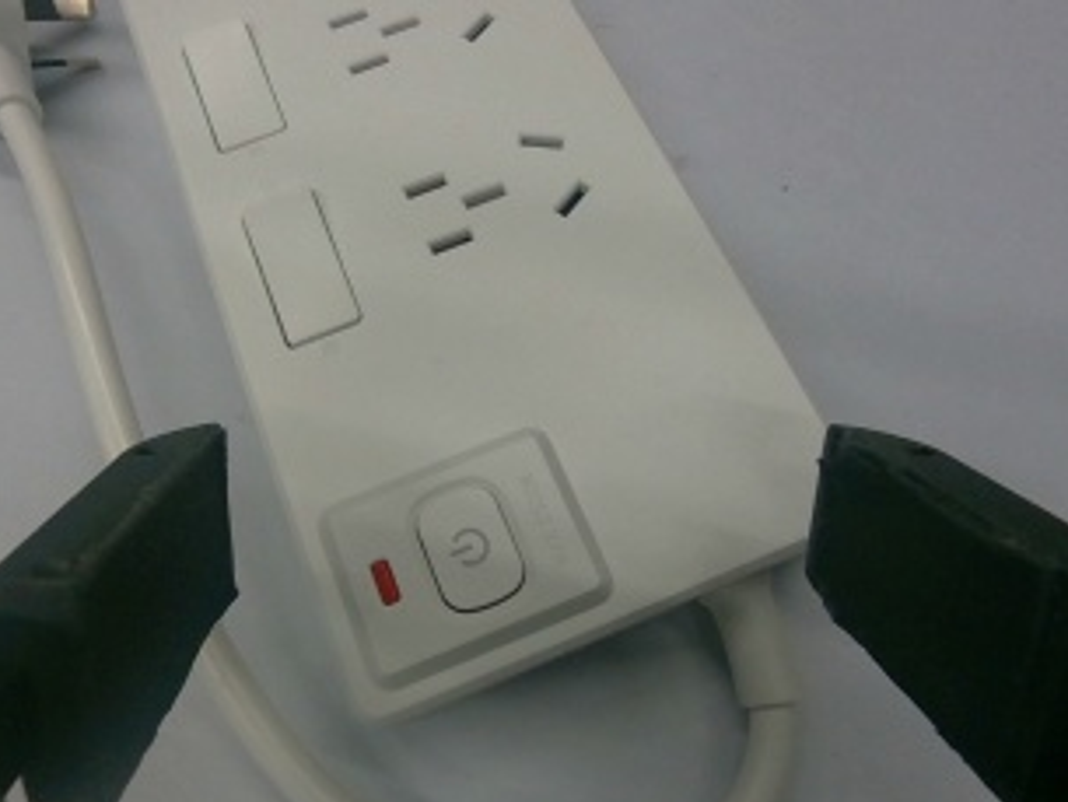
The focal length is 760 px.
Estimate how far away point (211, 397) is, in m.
0.153
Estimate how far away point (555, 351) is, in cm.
12.5
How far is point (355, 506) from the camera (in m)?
0.118
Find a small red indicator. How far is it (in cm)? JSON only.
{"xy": [383, 569], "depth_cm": 11.4}
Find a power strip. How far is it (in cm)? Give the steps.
Location: (541, 429)
Endpoints: (239, 367), (691, 206)
Span in pixels = √((691 - 239)² + (367 - 206)²) = 480 px
Real span ≈ 8.3 cm
Distance = focal length · real span / span in pixels = 760 · 8.3 / 480 = 13.1 cm
